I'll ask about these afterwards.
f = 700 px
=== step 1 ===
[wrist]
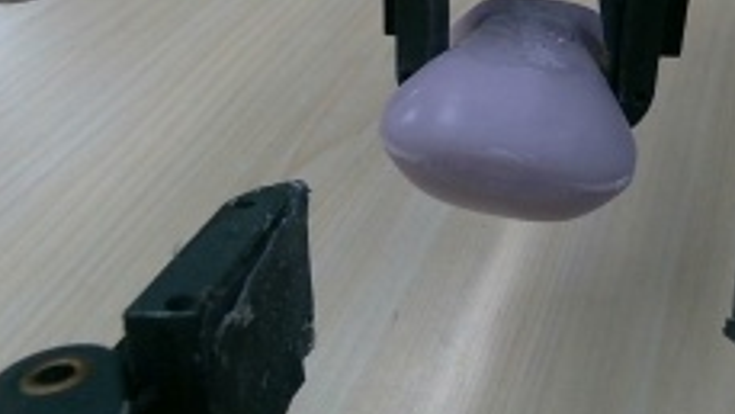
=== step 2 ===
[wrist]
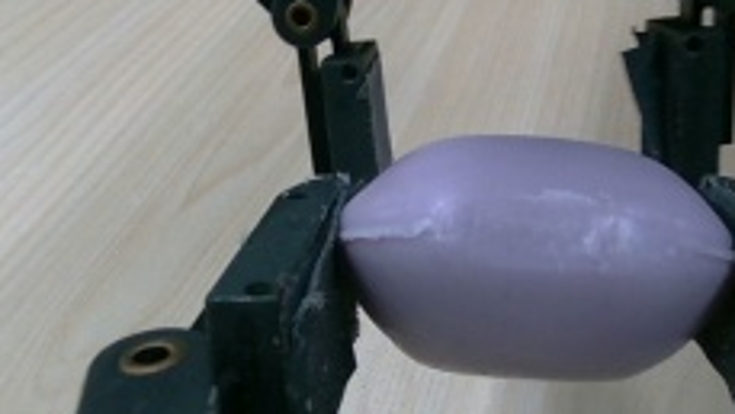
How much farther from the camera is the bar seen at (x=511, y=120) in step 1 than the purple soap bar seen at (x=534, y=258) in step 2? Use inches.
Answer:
2.3 inches
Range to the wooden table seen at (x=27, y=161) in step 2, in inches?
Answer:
11.8 inches
